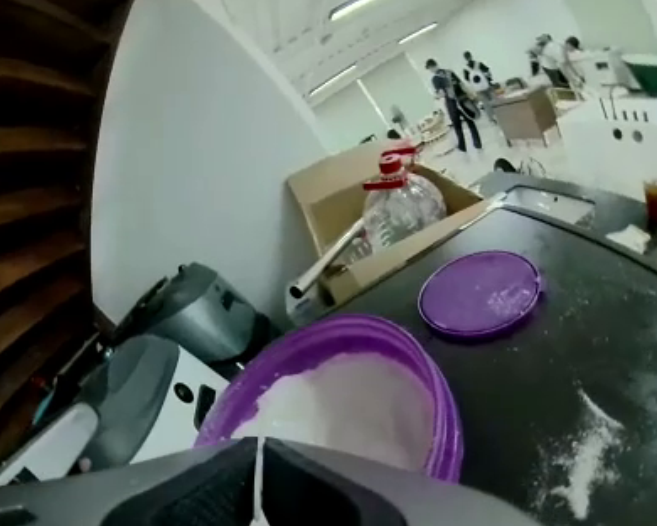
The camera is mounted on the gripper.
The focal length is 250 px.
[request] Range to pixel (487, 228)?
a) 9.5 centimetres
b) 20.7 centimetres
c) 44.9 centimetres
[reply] c)
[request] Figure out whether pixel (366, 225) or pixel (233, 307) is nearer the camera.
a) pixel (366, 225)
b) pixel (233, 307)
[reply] a)
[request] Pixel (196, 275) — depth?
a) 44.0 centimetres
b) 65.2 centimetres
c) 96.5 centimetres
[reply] c)
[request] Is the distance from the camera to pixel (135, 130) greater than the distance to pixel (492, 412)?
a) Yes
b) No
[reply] a)
